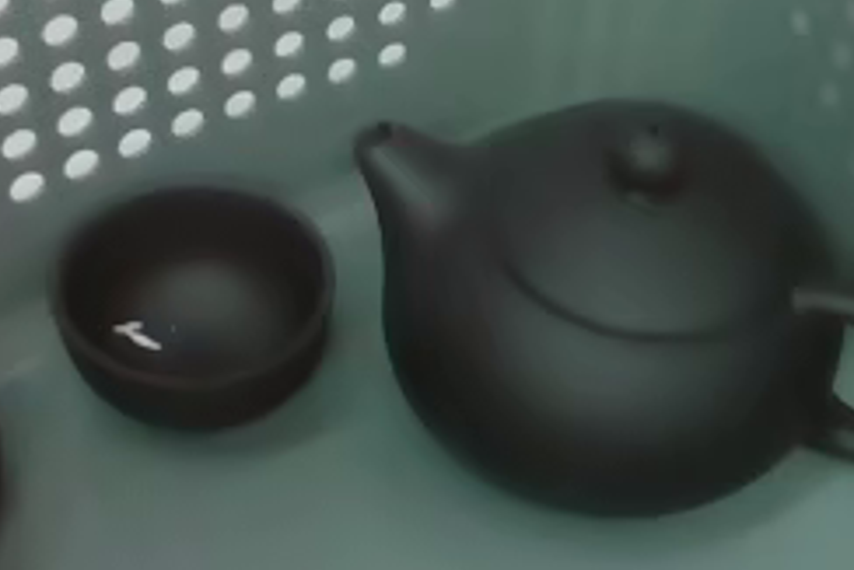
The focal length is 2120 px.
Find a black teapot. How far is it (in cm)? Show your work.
Pixel: (624, 312)
Opposite edges: (653, 105), (691, 505)
Apparent size = sqrt((691 - 653)^2 + (505 - 105)^2) = 402 px
Actual size: about 6.8 cm
Depth = focal length * actual size / apparent size = 2120 * 6.8 / 402 = 35.9 cm
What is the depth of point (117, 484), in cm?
35.7
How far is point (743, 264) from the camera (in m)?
0.347
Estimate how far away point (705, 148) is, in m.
0.357
